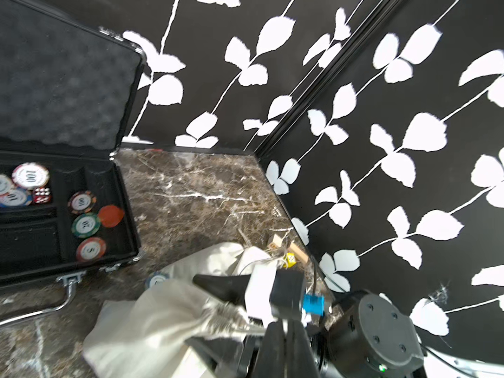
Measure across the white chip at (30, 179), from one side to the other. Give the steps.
Real size ≈ 4.1 cm
Opposite edges: (30, 162), (30, 189)
Size in pixels = 189 − 162 = 27 px
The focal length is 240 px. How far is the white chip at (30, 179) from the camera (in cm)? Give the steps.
Distance = focal length × real size ÷ size in pixels = 240 × 4.1 ÷ 27 = 36.4 cm
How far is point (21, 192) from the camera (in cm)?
36.2
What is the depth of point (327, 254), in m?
0.847
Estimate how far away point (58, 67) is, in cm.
33.5
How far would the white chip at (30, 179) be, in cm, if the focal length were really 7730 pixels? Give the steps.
Distance = focal length × real size ÷ size in pixels = 7730 × 4.1 ÷ 27 = 1173.8 cm
